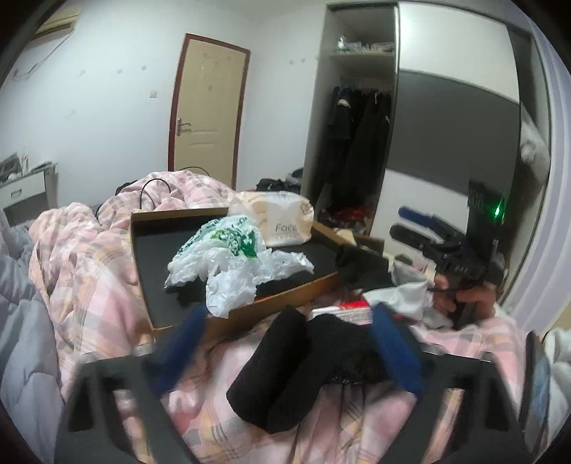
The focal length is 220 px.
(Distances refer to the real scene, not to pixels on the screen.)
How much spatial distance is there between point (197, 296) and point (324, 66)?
5.116ft

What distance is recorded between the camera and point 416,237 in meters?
0.205

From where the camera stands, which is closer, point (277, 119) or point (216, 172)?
point (277, 119)

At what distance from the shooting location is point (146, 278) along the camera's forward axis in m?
0.214

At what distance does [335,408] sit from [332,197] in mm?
1499

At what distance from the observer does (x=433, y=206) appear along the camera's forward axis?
0.921 metres

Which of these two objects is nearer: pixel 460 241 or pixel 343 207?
pixel 460 241

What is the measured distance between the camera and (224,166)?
249.1 cm

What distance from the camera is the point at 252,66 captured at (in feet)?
6.726

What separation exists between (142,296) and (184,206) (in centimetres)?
38.5

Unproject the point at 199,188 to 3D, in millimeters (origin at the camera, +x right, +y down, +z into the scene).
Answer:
(-226, -137, 518)

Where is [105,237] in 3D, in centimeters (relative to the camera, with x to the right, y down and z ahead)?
(-26.2, -0.7, 23.4)

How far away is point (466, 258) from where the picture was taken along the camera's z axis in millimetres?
175

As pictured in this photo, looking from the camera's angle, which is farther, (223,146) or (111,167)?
(223,146)

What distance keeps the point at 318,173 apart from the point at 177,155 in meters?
1.525

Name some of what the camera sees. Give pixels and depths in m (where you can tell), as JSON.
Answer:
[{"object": "pink checked quilt", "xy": [89, 286]}, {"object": "black folded cloth", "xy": [282, 371]}, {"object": "cardboard tray", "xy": [141, 264], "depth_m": 0.226}, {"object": "open wardrobe", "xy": [357, 143], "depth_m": 1.187}]

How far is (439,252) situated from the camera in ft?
0.618

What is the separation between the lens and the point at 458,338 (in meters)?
0.158
